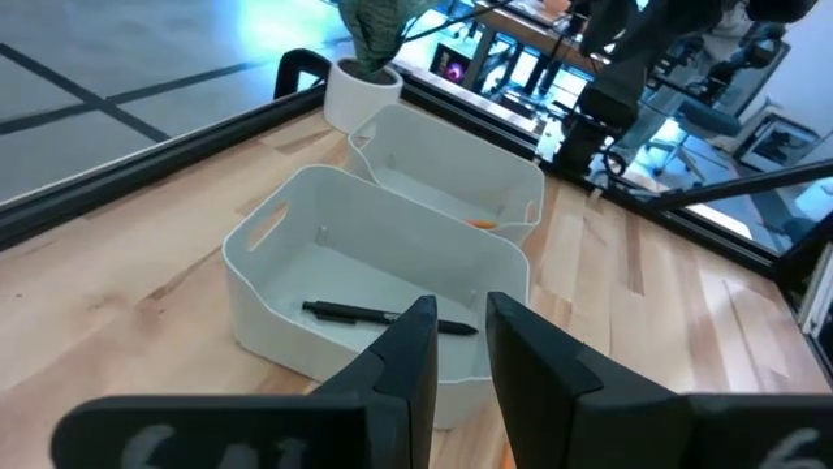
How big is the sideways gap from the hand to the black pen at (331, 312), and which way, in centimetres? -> Left 8.0 cm
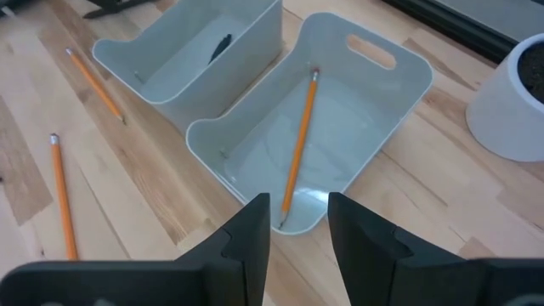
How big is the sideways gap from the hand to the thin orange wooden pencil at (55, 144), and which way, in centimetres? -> Left 29.2 cm
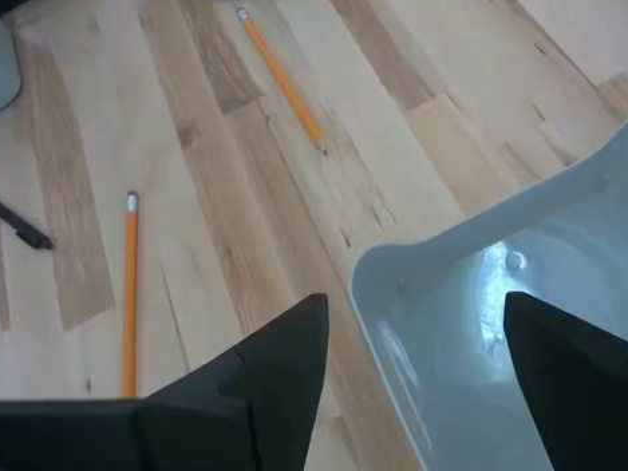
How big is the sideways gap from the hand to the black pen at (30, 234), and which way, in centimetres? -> Left 30.1 cm
